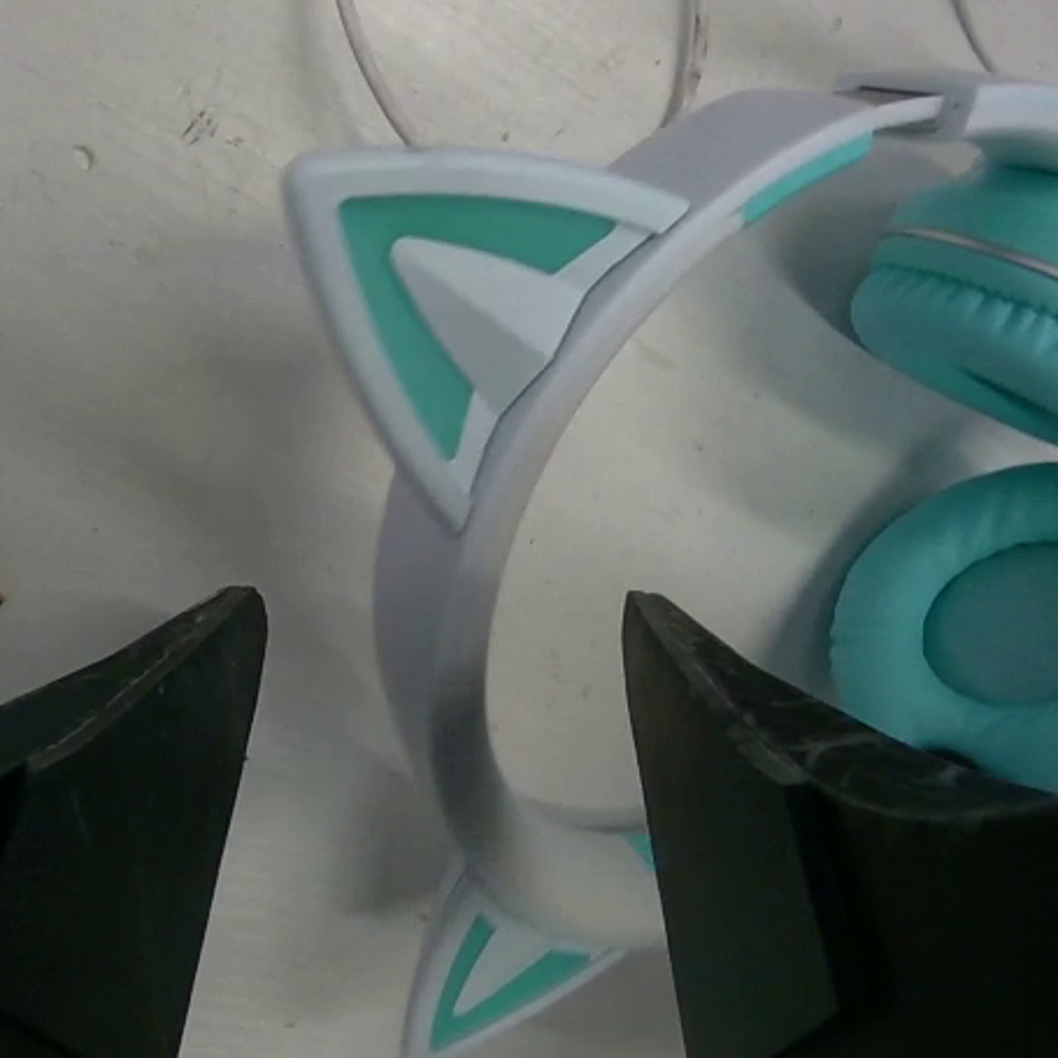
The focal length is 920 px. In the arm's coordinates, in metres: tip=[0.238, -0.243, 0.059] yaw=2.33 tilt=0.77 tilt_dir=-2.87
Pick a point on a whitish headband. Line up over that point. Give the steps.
Whitish headband: at (454, 640)
Spot straight below the gripper: (360, 548)
Gap right in the picture ≈ -0.007 m (measured in the arm's xy plane; from this camera angle, the point appears right of the landing spot)
Gap up in the picture ≈ 0.005 m (measured in the arm's xy plane; from this camera angle, the point appears below the landing spot)
Picture right, in the arm's axes = (cos(yaw), sin(yaw)) = (cos(2.33), sin(2.33)) = (-0.688, 0.725)
Picture up, in the arm's axes = (-sin(yaw), cos(yaw)) = (-0.725, -0.688)
Move = gap right · picture right + gap up · picture up = -0.007 · (-0.688, 0.725) + 0.005 · (-0.725, -0.688) = (0.001, -0.009) m
Goal = tip + move = (0.238, -0.243) + (0.001, -0.009) = (0.239, -0.252) m
Length of the move = √(0.001² + (-0.009)²) = 0.009 m
Lined up before moving (within 0.02 m)? 0.009 < 0.02, so yes
